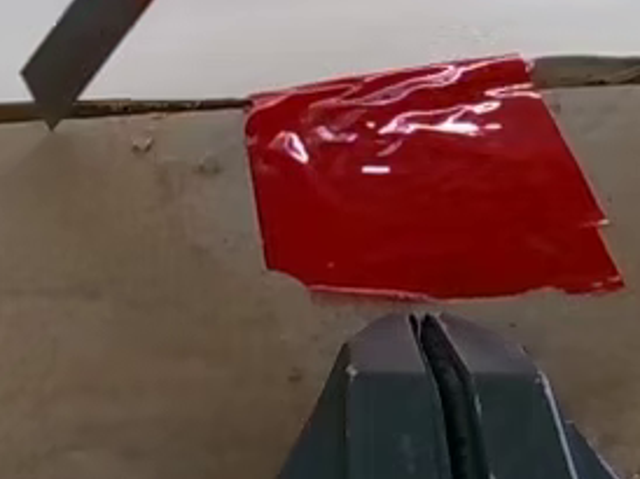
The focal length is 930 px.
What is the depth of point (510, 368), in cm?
7.9
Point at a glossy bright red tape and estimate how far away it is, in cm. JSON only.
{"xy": [409, 183], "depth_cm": 13.1}
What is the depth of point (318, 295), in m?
0.116
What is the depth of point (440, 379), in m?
0.078
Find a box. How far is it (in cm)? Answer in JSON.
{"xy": [71, 370], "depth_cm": 10.9}
